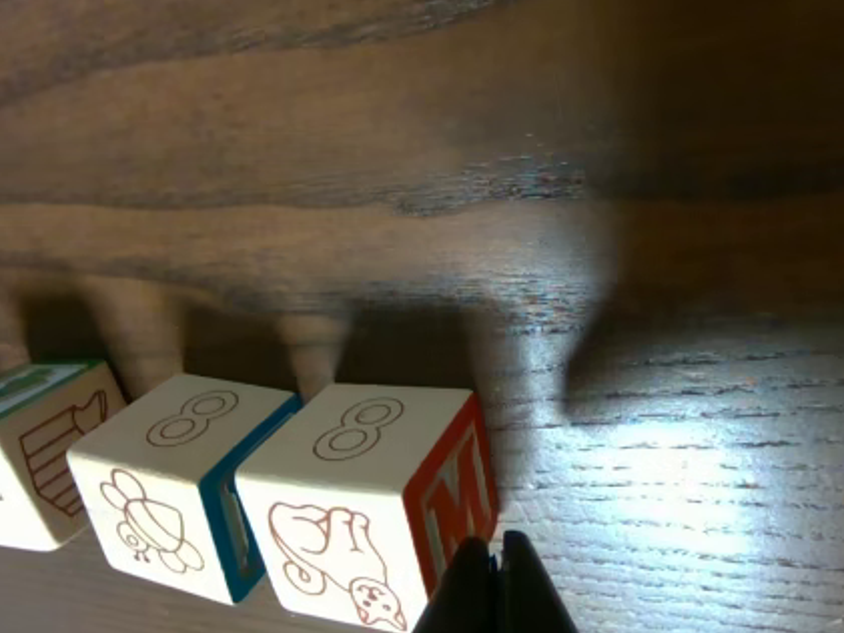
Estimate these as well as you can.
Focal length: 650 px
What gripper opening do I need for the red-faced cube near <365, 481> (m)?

0.044 metres

